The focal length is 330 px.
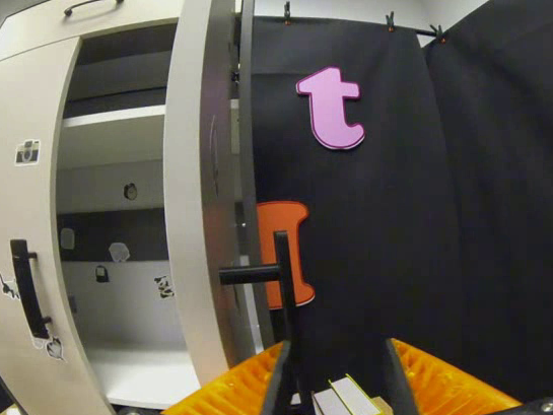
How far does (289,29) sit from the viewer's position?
97.7cm

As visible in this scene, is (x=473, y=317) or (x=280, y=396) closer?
(x=280, y=396)

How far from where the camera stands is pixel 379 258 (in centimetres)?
90.7

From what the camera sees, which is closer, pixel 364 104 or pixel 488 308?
pixel 488 308

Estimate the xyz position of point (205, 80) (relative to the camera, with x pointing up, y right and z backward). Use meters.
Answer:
(0.070, -0.037, -0.147)

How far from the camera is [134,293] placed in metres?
0.677

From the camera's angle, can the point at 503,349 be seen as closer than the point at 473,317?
Yes

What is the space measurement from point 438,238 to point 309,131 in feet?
1.803

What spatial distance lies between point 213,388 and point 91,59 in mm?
612

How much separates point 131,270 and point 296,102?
0.708 meters

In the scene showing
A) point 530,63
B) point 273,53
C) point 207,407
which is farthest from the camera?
point 273,53

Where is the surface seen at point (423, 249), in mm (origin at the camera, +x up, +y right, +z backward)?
(-149, 442, -909)

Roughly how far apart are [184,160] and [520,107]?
890 mm

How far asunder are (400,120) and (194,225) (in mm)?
1000

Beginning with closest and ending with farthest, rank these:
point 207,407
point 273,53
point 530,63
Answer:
1. point 207,407
2. point 530,63
3. point 273,53

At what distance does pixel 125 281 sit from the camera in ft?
2.224

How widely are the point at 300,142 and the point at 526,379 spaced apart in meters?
1.026

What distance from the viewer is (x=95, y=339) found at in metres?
0.642

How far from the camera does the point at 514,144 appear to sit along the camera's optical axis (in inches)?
26.71

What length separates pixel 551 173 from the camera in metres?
0.563

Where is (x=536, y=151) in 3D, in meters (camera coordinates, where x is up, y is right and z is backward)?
(0.155, 0.636, -0.606)

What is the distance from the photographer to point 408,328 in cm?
87.2

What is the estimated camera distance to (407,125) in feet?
3.165
